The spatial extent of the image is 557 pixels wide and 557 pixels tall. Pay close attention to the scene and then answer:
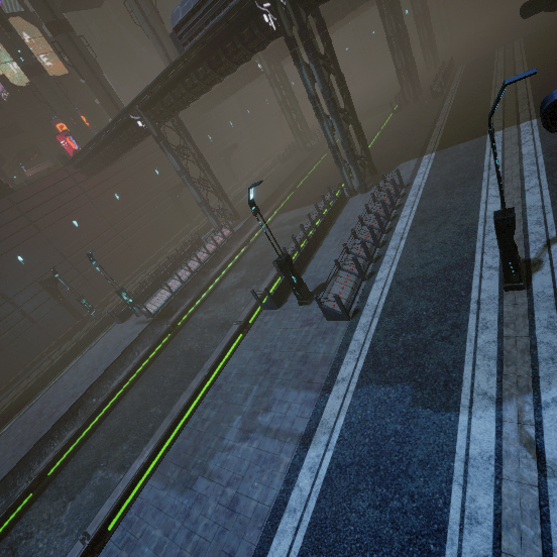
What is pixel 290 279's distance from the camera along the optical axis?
1377 cm

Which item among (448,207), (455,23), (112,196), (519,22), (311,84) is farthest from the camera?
(455,23)

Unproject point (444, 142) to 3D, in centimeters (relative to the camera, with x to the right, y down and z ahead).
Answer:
(1090, -889, 2182)

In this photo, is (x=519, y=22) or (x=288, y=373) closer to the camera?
(x=288, y=373)

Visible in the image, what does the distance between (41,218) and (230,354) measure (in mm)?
26357

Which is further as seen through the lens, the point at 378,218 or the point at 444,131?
the point at 444,131

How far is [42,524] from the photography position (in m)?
12.8

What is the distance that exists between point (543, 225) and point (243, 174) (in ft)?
152

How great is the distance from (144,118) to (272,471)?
1047 inches

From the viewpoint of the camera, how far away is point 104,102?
3299 cm

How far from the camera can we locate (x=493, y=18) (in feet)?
177

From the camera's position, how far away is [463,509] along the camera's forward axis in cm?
616

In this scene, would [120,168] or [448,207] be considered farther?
[120,168]

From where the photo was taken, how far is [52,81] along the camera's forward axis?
119 ft

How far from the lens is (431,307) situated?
424 inches

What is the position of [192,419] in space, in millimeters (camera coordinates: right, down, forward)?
(-3268, 5329, 11935)

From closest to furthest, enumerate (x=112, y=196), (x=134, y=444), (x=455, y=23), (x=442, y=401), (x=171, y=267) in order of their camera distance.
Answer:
(x=442, y=401) < (x=134, y=444) < (x=171, y=267) < (x=112, y=196) < (x=455, y=23)

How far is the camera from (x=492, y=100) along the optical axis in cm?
2379

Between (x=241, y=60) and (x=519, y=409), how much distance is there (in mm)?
21870

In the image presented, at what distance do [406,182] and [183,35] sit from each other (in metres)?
15.8

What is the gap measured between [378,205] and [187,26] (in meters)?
14.9

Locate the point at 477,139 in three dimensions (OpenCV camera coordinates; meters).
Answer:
(11.77, -8.17, 19.64)

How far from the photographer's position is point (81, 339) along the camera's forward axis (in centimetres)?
2608
